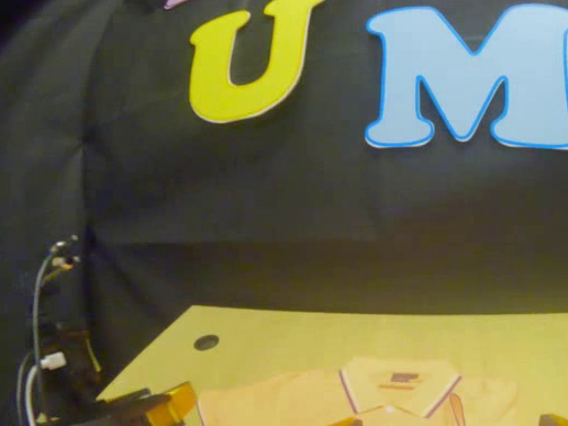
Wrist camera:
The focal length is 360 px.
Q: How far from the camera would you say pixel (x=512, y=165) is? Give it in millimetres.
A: Around 452 millimetres.
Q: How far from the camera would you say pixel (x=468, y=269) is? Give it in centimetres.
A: Approximately 53.2 centimetres.
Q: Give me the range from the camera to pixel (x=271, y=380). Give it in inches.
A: About 19.0 inches from the camera.
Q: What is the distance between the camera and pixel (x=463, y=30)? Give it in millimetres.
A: It's 446 millimetres away.
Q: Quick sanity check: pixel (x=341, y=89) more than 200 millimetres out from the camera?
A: yes
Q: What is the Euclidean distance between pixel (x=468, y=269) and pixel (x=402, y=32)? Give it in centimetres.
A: Roughly 48.3 centimetres.
